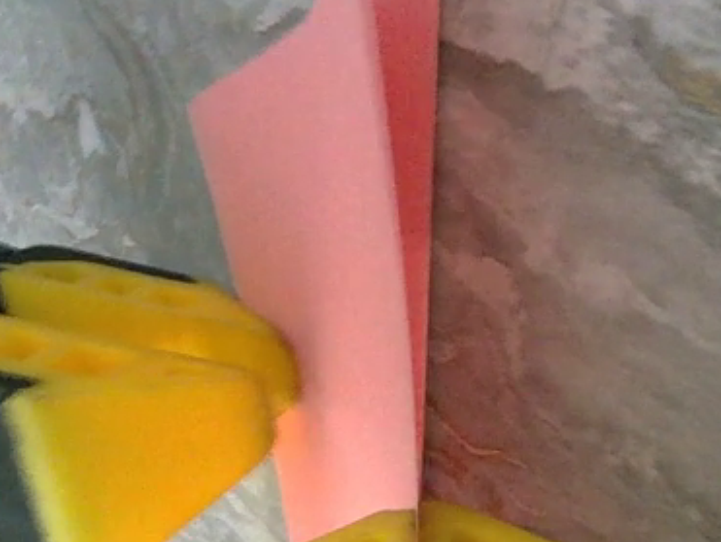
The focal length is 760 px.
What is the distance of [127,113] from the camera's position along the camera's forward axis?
0.202 m

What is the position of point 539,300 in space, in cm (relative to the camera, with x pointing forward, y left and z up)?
(9.7, -2.3, -0.4)

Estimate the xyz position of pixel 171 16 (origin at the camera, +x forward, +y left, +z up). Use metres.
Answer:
(0.169, 0.041, 0.056)

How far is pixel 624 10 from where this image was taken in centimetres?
7.9

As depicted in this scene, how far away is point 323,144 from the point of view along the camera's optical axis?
4.97 inches

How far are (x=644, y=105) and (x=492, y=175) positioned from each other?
25 millimetres

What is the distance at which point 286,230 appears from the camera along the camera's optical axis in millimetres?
143

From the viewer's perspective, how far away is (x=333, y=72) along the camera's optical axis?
0.121m

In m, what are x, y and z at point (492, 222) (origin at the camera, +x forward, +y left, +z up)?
(0.101, -0.018, 0.007)

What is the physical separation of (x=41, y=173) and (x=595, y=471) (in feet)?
0.806

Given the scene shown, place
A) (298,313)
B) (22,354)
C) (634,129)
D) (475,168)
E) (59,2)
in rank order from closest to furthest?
(634,129) → (475,168) → (22,354) → (298,313) → (59,2)

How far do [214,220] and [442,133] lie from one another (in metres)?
0.079

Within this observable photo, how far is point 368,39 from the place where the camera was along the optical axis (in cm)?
11.2

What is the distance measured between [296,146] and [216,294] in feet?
0.147

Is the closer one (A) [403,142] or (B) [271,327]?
(A) [403,142]

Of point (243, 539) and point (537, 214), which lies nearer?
point (537, 214)

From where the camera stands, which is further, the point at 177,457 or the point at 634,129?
the point at 177,457

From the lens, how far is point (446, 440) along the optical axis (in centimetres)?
11.9

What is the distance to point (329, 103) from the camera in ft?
0.404

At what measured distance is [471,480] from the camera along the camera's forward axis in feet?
0.381

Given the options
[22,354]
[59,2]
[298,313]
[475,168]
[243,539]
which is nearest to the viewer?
[475,168]
